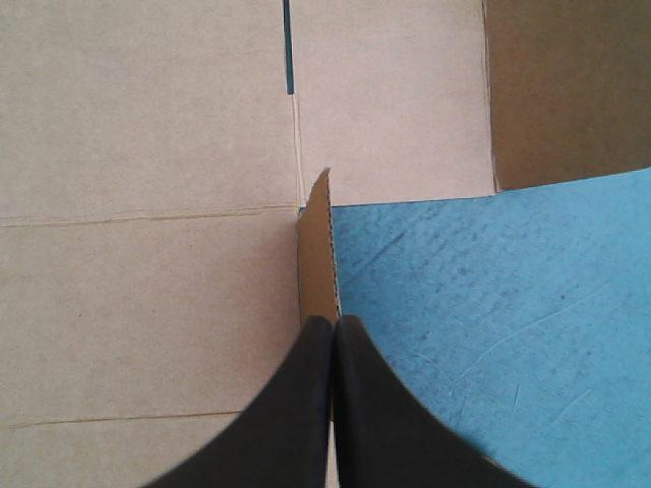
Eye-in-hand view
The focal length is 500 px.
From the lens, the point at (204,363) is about 25.7cm away.
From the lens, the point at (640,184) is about 26.4cm away.
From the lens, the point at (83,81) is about 26.6cm away.
